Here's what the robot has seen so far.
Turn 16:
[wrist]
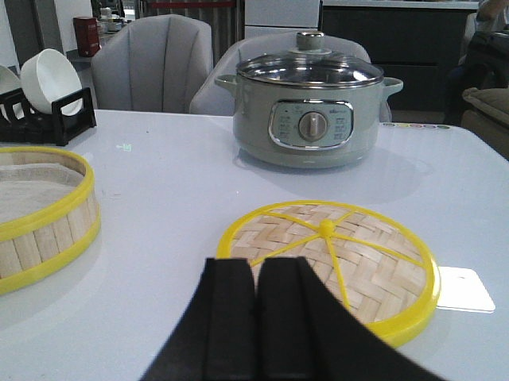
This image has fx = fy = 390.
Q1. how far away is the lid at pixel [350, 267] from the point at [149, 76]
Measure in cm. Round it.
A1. 135 cm.

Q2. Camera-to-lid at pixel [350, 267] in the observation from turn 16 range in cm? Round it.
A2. 35 cm.

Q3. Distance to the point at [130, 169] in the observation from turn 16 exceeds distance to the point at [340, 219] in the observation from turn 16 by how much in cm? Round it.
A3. 19 cm.

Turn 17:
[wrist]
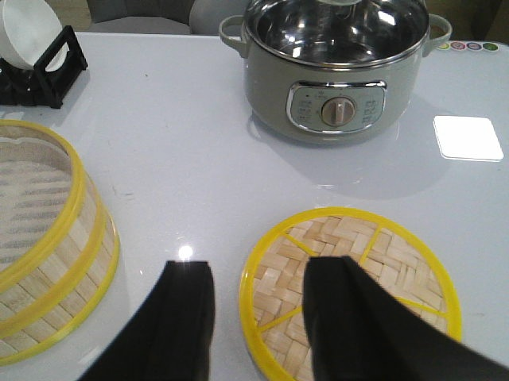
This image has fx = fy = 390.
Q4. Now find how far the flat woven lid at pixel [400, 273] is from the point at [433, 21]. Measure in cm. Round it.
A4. 36 cm.

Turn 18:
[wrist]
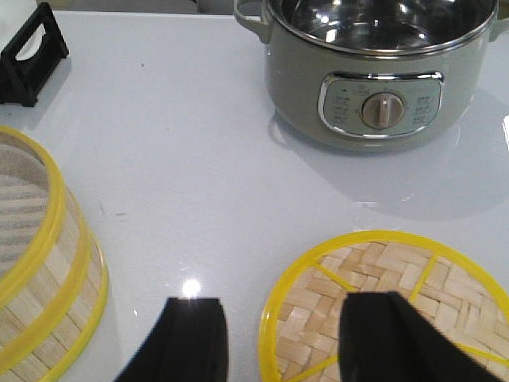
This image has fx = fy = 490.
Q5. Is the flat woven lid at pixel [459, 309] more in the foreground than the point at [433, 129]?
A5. Yep.

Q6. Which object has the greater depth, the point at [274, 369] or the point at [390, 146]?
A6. The point at [390, 146].

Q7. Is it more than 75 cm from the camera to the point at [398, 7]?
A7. Nope.

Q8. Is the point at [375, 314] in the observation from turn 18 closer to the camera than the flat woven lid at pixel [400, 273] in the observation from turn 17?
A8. Yep.

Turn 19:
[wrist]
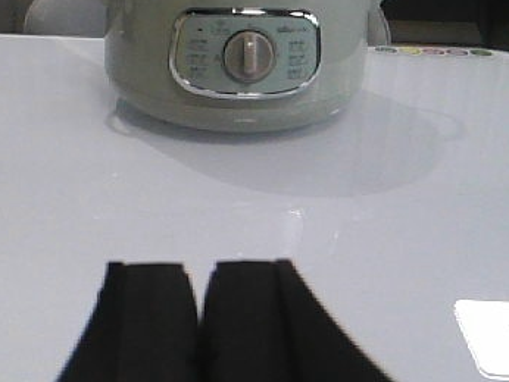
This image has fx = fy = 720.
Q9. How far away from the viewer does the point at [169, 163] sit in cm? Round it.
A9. 58 cm.

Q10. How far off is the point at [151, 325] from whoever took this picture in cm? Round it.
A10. 10 cm.

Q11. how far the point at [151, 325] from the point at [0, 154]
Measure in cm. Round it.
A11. 51 cm.

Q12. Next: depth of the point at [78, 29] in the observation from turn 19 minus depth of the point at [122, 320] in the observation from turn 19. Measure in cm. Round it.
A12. 83 cm.

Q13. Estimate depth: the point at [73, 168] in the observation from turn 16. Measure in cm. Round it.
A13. 50 cm.

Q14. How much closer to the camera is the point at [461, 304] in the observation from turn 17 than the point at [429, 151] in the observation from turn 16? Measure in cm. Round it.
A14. 30 cm.

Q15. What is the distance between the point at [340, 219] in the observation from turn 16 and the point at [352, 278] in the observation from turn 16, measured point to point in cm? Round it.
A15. 9 cm.

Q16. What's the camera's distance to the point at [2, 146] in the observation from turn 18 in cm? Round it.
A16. 44 cm.

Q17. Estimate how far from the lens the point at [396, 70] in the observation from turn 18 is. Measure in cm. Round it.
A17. 45 cm.

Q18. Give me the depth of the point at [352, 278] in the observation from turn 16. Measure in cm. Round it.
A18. 34 cm.

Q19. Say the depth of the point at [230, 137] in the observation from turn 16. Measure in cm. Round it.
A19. 76 cm.

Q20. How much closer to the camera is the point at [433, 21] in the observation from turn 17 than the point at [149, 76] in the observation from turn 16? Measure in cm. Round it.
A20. 98 cm.

